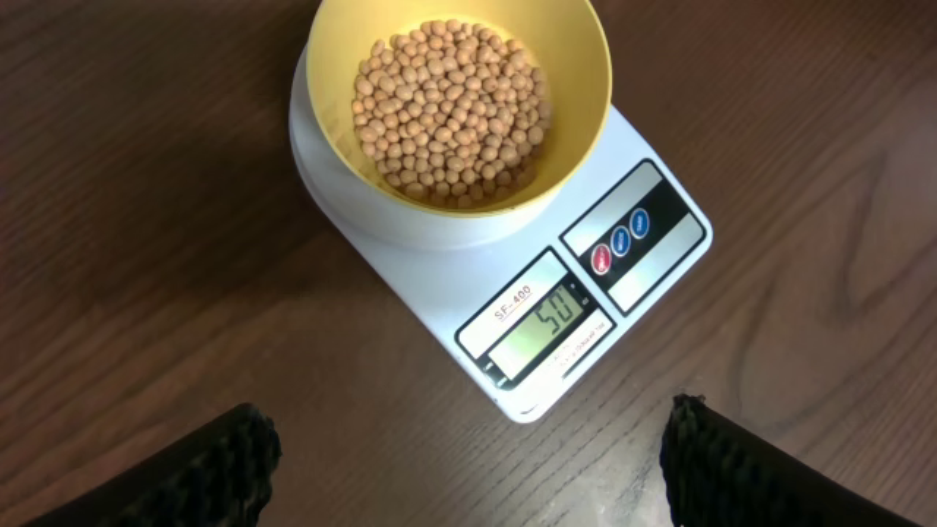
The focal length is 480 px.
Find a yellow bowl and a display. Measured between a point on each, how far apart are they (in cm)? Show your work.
Yellow bowl: at (554, 24), depth ≈ 20.9 cm
Display: at (558, 312), depth ≈ 24.3 cm
Gap across the image ≈ 13.1 cm
Depth gap = 24.3 − 20.9 = 3.4 cm
Total distance = √(gap across the image² + depth gap²) = √(13.1² + 3.4²) = 13.5 cm
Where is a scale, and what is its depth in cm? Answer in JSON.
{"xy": [529, 294], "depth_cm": 24.1}
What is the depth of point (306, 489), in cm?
23.9
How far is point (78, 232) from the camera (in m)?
0.244
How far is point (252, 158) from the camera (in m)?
0.257
